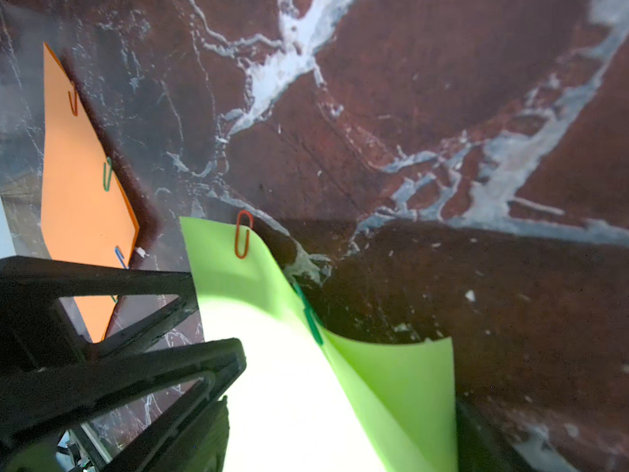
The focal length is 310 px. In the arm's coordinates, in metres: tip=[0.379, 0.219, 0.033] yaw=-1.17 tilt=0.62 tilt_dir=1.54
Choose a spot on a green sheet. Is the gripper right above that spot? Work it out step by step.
Green sheet: pixel (343, 434)
Spot straight below the gripper: (369, 380)
Gap right in the picture ≈ -0.012 m
Gap up in the picture ≈ -0.030 m
Picture right, in the arm's axes = (cos(yaw), sin(yaw)) = (cos(-1.17), sin(-1.17)) = (0.390, -0.921)
Picture up, in the arm's axes = (-sin(yaw), cos(yaw)) = (0.921, 0.390)
Move = gap right × picture right + gap up × picture up = -0.012 × (0.390, -0.921) + (-0.030) × (0.921, 0.390) = (-0.032, -0.001) m
Target = tip + move = (0.379, 0.219) + (-0.032, -0.001) = (0.347, 0.218) m
Distance to move = √((-0.032)² + (-0.001)²) = 0.032 m
Lined up (within 0.02 m)? 0.032 ≥ 0.02, so no
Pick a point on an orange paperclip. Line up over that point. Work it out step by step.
Orange paperclip: pixel (247, 213)
Spot straight below the gripper: (369, 380)
Gap right in the picture ≈ -0.062 m
Gap up in the picture ≈ 0.053 m
Picture right, in the arm's axes = (cos(yaw), sin(yaw)) = (cos(-1.17), sin(-1.17)) = (0.390, -0.921)
Picture up, in the arm's axes = (-sin(yaw), cos(yaw)) = (0.921, 0.390)
Move = gap right × picture right + gap up × picture up = -0.062 × (0.390, -0.921) + 0.053 × (0.921, 0.390) = (0.025, 0.078) m
Target = tip + move = (0.379, 0.219) + (0.025, 0.078) = (0.404, 0.297) m
Distance to move = √(0.025² + 0.078²) = 0.082 m
Lined up to begin with (within 0.02 m)? 0.082 ≥ 0.02, so no
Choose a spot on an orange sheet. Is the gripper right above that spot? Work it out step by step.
Orange sheet: pixel (87, 215)
Spot straight below the gripper: (369, 380)
Gap right in the picture ≈ -0.250 m
Gap up in the picture ≈ 0.036 m
Picture right, in the arm's axes = (cos(yaw), sin(yaw)) = (cos(-1.17), sin(-1.17)) = (0.390, -0.921)
Picture up, in the arm's axes = (-sin(yaw), cos(yaw)) = (0.921, 0.390)
Move = gap right × picture right + gap up × picture up = -0.250 × (0.390, -0.921) + 0.036 × (0.921, 0.390) = (-0.064, 0.244) m
Target = tip + move = (0.379, 0.219) + (-0.064, 0.244) = (0.315, 0.463) m
Distance to move = √((-0.064)² + 0.244²) = 0.252 m
Lined up (within 0.02 m)? 0.252 ≥ 0.02, so no
